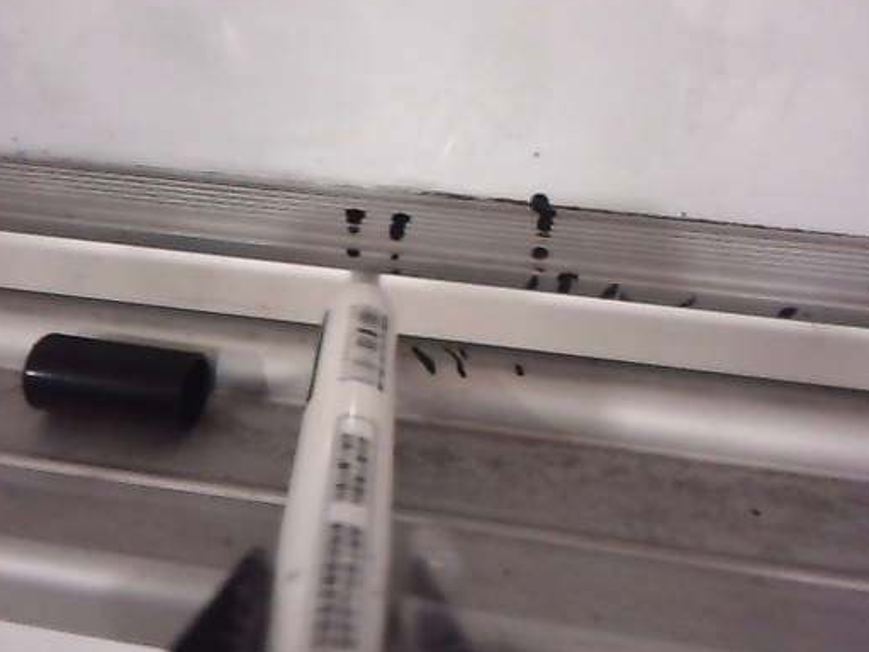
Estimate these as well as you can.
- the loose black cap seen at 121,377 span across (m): 0.015
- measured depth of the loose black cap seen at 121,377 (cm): 14.6
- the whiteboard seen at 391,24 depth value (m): 0.131
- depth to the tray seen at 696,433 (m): 0.145
